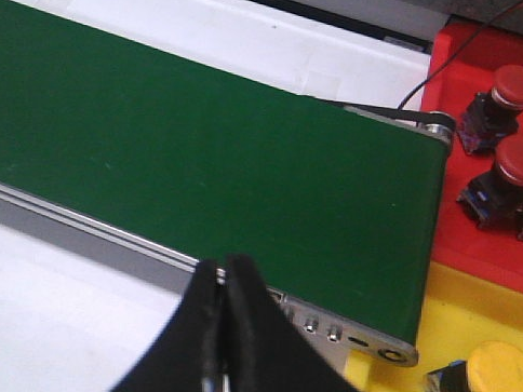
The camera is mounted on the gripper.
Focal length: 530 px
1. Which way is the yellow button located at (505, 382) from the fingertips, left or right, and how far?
right 5.7 in
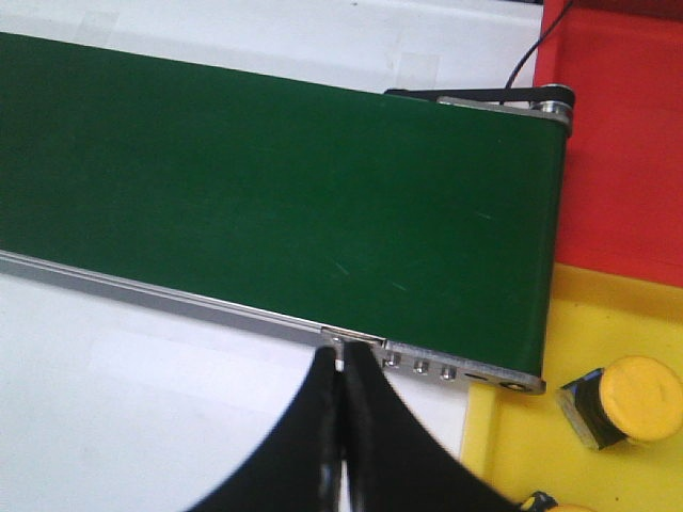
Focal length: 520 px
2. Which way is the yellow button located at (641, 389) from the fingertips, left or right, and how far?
right 5.3 in
